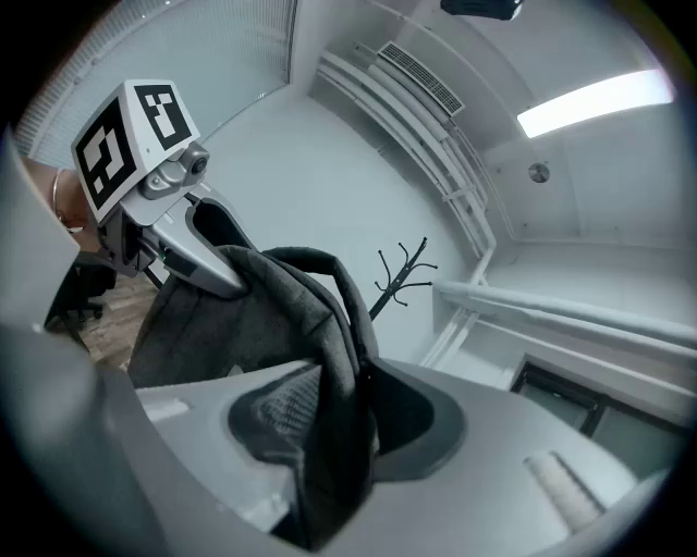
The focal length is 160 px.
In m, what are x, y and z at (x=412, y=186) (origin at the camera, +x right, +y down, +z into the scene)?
(0.734, -1.080, 1.731)

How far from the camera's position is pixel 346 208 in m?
1.549

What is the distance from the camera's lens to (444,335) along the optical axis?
1732 millimetres

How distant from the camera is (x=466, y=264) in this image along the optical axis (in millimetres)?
2142

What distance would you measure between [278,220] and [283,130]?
3.239 ft

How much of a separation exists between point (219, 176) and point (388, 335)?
8.112 ft

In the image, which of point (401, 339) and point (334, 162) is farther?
point (401, 339)

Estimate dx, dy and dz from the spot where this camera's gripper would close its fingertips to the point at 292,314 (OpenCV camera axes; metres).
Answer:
(-0.035, -0.025, 0.008)

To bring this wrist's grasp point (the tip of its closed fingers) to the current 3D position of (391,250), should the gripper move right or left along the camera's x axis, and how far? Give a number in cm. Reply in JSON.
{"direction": "right", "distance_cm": 45.8}

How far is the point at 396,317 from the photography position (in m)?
1.875

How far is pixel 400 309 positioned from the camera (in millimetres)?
1876

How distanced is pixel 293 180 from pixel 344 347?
66.25 inches

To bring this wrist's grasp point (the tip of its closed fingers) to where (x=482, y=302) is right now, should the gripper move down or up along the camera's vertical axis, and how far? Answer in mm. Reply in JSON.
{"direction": "down", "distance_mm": 213}

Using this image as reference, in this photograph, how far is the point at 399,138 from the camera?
135.9cm

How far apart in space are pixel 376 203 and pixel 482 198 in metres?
1.248

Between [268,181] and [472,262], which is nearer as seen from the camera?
[268,181]

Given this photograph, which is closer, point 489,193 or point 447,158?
point 447,158

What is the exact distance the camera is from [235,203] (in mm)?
1255

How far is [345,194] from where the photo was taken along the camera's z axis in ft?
5.015

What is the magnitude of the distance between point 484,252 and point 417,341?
1.479 metres

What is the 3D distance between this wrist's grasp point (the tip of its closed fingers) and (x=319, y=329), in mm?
23

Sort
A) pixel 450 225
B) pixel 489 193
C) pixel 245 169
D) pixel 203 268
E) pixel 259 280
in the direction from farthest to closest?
pixel 450 225
pixel 489 193
pixel 245 169
pixel 259 280
pixel 203 268

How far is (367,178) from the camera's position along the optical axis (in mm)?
1570

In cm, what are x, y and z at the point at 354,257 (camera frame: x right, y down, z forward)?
(4.3, -20.3, 163.4)

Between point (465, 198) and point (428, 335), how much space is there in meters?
1.830

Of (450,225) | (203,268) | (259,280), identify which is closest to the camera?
(203,268)

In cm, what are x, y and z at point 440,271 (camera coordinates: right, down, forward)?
(118.6, -7.9, 199.4)
